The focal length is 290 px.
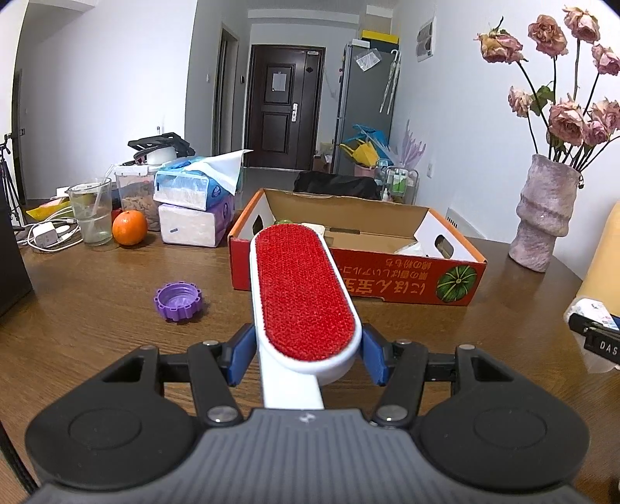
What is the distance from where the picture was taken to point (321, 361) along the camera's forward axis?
111 millimetres

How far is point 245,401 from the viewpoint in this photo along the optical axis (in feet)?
0.707

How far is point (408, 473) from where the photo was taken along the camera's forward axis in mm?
40

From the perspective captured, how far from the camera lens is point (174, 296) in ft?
1.015

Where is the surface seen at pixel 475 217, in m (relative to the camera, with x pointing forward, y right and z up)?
(1.201, 0.787, 0.195)

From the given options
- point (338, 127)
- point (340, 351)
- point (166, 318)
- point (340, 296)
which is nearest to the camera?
point (340, 351)

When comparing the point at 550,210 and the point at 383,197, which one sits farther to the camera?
the point at 383,197

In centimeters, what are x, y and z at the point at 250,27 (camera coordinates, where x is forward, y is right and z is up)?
(345.8, -92.8, 367.2)

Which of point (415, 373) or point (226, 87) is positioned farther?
point (226, 87)

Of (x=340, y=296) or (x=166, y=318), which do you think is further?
(x=166, y=318)

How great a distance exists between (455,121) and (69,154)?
3.731 metres

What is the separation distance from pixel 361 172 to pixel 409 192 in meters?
0.692

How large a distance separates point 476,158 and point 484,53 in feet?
3.515

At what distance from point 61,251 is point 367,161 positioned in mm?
2474

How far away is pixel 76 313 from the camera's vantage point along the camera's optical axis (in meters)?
0.267

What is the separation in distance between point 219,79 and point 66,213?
135.73 inches

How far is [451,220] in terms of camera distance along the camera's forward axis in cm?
141.7

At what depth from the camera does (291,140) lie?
14.526 ft

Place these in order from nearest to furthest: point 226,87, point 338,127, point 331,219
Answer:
point 331,219 → point 338,127 → point 226,87

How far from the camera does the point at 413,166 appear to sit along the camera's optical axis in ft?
6.726

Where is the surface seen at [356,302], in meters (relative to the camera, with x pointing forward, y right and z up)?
(0.354, 0.059, -0.055)

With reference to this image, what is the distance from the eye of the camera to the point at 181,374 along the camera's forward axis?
0.092 meters

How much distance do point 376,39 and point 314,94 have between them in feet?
6.043
